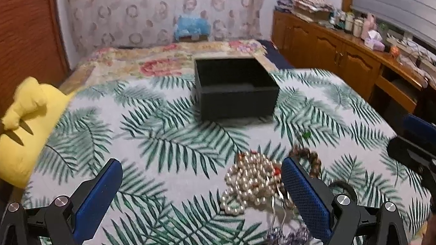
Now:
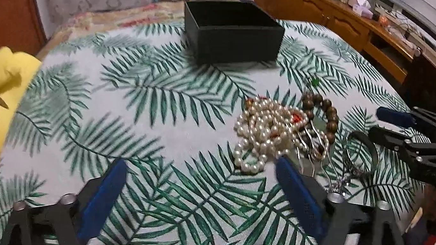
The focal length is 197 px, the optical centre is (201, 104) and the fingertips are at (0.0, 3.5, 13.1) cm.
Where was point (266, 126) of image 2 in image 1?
[250, 178]
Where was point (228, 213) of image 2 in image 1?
[210, 243]
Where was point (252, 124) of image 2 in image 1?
[238, 176]
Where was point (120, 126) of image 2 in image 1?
[134, 170]
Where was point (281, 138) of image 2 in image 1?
[259, 189]
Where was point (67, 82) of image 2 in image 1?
[91, 126]
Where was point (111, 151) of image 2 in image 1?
[126, 189]
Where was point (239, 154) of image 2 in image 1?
[225, 199]
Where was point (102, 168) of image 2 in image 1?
[119, 201]
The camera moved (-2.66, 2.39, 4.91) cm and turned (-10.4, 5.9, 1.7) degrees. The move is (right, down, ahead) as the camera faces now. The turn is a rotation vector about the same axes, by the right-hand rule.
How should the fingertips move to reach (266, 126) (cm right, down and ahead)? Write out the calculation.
Same point in image 1: (250, 178)
Lens distortion: small
Without the rotation = (250, 178) rotated by (10.4, -5.9, -1.7) degrees = (229, 137)
Disparity in x = 229 - 266 = -37 px
Pixels from centre = 229 - 201 = 28 px
Depth = (focal length * move right - pixels from centre * move ahead) / disparity = (197 * (-2.66) - 28 * 4.91) / (-37) = (-524.02 - 137.48) / (-37) = -661.5 / (-37) = 17.9 cm
Right of the camera ≈ 6.1 cm
Down from the camera ≈ 2.2 cm
From the fingertips = (right, down, depth) - fingertips = (6.1, 2.2, 17.9) - (0.0, 3.5, 13.1) = (6.1, -1.3, 4.8) cm
Is that point where the fingertips would close? no
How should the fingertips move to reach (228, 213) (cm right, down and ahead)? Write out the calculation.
Same point in image 1: (210, 243)
Lens distortion: significant, but it mostly cancels in the depth
Without the rotation = (210, 243) rotated by (10.4, -5.9, -1.7) degrees = (193, 195)
Disparity in x = 193 - 228 = -35 px
Pixels from centre = 193 - 201 = -8 px
Depth = (focal length * move right - pixels from centre * move ahead) / disparity = (197 * (-2.66) - (-8) * 4.91) / (-35) = (-524.02 - (-39.28)) / (-35) = -484.74 / (-35) = 13.8 cm
Right of the camera ≈ 2.2 cm
Down from the camera ≈ 8.6 cm
From the fingertips = (right, down, depth) - fingertips = (2.2, 8.6, 13.8) - (0.0, 3.5, 13.1) = (2.2, 5.1, 0.7) cm
Is that point where the fingertips would close? no
